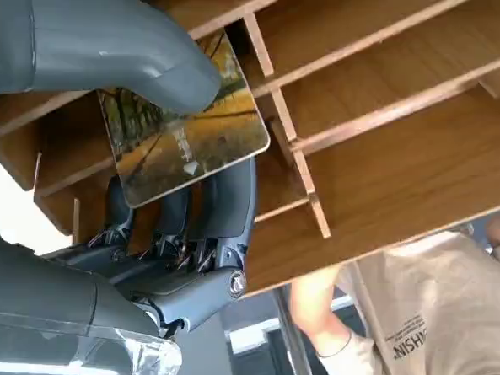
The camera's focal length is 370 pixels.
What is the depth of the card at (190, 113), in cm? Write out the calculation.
Real span: about 5.4 cm
Opposite edges: (112, 149), (249, 87)
Span in pixels = sqrt((249 - 112)^2 + (149 - 87)^2) = 150 px
Depth = focal length * real span / span in pixels = 370 * 5.4 / 150 = 13.3 cm
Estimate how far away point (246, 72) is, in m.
0.127
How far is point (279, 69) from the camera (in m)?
0.123
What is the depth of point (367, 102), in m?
0.136
